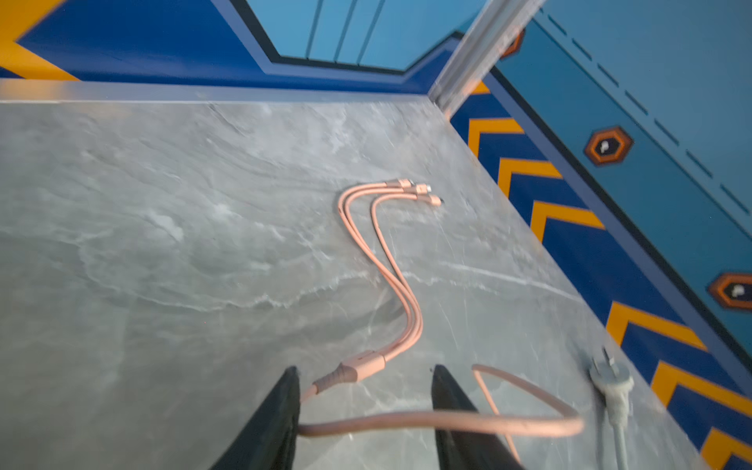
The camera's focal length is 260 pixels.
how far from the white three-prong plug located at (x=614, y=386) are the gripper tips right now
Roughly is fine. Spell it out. Twenty-nine centimetres.
